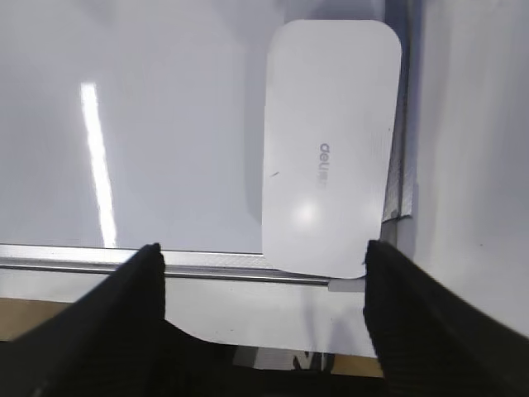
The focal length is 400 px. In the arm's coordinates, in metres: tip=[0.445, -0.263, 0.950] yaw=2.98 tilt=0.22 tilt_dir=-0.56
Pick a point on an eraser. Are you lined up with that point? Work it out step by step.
Eraser: at (331, 157)
Where the gripper would land: (296, 172)
Gap right in the image ≈ 0.017 m
Gap up in the image ≈ 0.008 m
Image right, in the arm's axes = (cos(yaw), sin(yaw)) = (cos(2.98), sin(2.98)) = (-0.987, 0.161)
Image up, in the arm's axes = (-sin(yaw), cos(yaw)) = (-0.161, -0.987)
Move = gap right × image right + gap up × image up = 0.017 × (-0.987, 0.161) + 0.008 × (-0.161, -0.987) = (-0.018, -0.005) m
Goal = tip + move = (0.445, -0.263) + (-0.018, -0.005) = (0.427, -0.268) m
Distance to move = √((-0.018)² + (-0.005)²) = 0.019 m
Lined up (within 0.02 m)? 0.019 < 0.02, so yes
